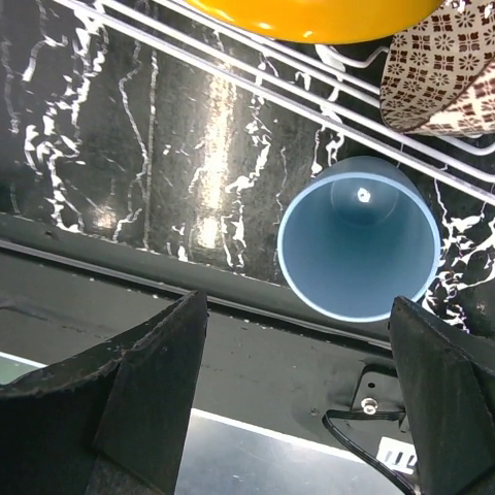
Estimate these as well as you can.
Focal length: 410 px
how much further forward from fingertips to the yellow plate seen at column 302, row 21
3.0 inches

How far does the camera sit from the pale blue cup?
11.0 inches

From the jaws, how far left or right is the pale blue cup?
right: 1.7 inches

